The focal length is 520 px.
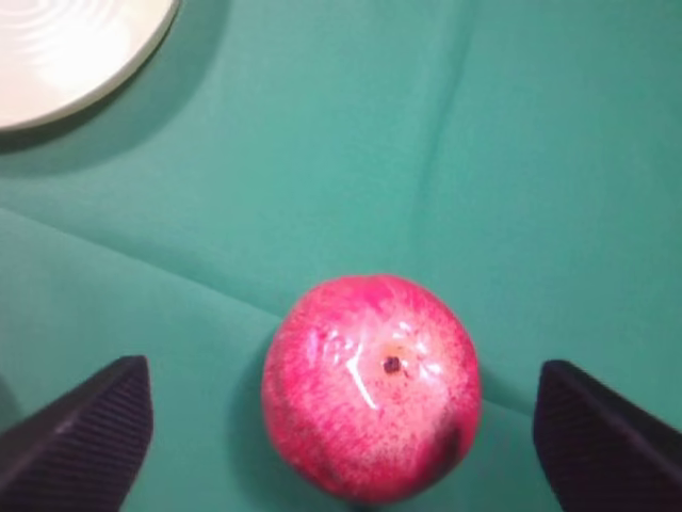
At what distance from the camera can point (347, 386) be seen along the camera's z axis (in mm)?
143

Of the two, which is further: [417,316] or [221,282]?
[221,282]

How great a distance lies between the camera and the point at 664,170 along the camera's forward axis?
0.807ft

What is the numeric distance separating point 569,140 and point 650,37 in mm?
67

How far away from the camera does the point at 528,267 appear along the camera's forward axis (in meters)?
0.237

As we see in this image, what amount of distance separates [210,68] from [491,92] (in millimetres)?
131

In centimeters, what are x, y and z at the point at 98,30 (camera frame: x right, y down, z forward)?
(-11.1, -10.2, 24.9)

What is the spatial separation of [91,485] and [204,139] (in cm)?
17.5

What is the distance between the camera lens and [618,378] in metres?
0.230

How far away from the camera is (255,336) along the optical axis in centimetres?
22.9

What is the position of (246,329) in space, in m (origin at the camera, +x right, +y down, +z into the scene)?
(-0.040, 0.033, 0.229)

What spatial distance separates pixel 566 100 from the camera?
0.821 feet

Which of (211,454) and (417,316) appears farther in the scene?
(211,454)

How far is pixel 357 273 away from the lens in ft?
0.766

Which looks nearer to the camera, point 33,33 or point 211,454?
point 211,454

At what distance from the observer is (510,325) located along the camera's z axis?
232 mm

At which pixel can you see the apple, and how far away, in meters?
(371,386), 0.142 meters

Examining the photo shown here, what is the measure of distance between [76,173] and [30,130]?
0.030m
